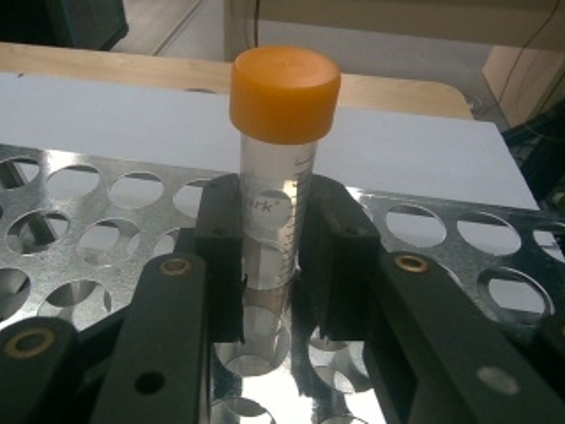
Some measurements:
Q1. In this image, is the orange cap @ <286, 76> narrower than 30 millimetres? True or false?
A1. true

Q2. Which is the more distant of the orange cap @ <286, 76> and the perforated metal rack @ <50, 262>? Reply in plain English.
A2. Of the orange cap @ <286, 76> and the perforated metal rack @ <50, 262>, the one with the larger depth is the perforated metal rack.

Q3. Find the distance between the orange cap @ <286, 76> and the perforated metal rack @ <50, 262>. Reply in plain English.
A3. The direct distance between the orange cap @ <286, 76> and the perforated metal rack @ <50, 262> works out to 0.09 metres.

